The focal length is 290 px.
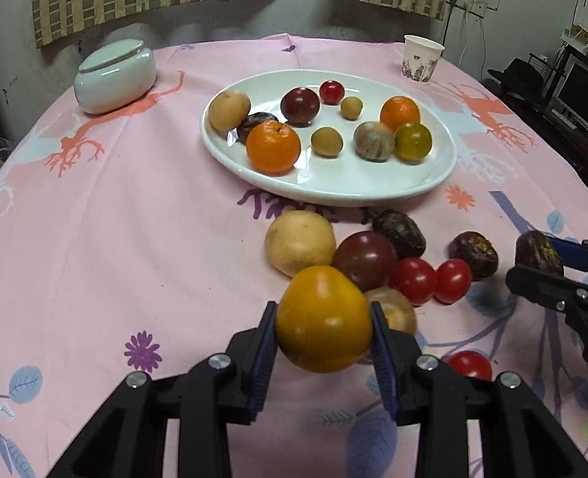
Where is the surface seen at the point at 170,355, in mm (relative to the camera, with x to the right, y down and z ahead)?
(-75, 68, 148)

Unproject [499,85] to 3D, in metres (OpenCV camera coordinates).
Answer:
(1.004, -0.774, 0.985)

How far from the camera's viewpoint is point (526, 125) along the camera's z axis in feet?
1.184

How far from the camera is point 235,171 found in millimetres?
196

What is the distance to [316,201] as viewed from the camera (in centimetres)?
19.6

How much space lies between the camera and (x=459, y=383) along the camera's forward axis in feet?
0.206

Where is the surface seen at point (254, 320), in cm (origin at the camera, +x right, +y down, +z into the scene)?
(-2.4, 4.9, 16.6)

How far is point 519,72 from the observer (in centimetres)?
81.0

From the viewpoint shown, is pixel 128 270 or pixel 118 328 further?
pixel 128 270

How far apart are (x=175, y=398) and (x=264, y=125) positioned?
199mm

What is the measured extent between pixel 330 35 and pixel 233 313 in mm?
1108

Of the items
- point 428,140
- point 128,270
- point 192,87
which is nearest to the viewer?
point 128,270

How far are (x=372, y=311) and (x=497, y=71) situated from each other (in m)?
1.532

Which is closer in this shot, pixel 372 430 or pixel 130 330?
pixel 372 430

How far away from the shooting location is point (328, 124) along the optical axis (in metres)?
0.294

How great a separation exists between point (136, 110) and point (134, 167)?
0.142 meters

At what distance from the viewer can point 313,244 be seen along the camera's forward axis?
0.169 metres

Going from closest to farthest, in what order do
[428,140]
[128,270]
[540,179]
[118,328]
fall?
1. [118,328]
2. [128,270]
3. [428,140]
4. [540,179]

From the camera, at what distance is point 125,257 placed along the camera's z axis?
7.25 inches

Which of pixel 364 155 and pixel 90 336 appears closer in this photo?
pixel 90 336

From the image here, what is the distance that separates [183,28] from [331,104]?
0.857 metres

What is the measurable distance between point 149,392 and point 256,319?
0.103 metres

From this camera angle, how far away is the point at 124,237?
0.194 m
